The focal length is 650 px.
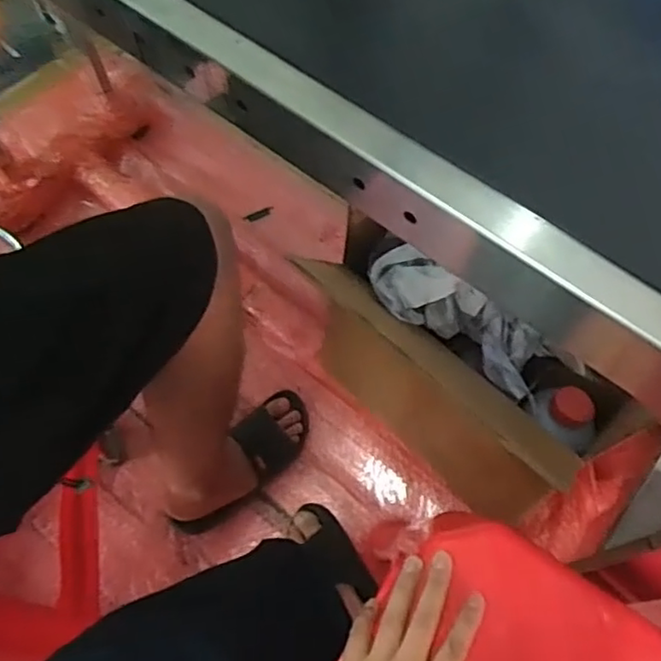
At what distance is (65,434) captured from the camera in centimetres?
56.5

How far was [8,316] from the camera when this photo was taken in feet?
1.812

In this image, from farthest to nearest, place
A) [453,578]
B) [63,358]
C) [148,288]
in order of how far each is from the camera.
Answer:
[148,288] → [63,358] → [453,578]

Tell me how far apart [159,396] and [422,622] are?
0.362 m

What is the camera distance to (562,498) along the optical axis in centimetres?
92.0

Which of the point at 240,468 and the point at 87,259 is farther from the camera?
the point at 240,468

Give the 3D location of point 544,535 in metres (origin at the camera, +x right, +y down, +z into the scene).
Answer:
(0.299, 0.284, 0.913)

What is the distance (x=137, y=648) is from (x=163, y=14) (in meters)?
0.421

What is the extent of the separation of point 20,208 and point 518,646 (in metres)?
1.193

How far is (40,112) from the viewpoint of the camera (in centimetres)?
153.4

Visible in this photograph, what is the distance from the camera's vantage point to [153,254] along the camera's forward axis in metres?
0.668

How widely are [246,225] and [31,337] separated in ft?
2.443

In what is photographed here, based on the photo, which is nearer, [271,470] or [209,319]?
[209,319]

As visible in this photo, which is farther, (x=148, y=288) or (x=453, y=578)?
(x=148, y=288)

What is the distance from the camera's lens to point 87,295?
1.971 feet

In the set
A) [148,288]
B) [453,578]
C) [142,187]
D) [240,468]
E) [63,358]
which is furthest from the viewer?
[142,187]

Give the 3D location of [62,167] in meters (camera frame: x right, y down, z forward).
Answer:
(-0.524, -0.321, 1.267)

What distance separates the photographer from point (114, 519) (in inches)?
40.24

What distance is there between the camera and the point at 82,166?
1283 millimetres

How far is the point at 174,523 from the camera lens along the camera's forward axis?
3.143ft

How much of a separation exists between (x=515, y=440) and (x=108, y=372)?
38.6cm

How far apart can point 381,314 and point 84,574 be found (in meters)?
0.522

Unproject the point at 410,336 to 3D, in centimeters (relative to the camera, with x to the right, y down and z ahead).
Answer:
(8.6, 0.6, 69.8)
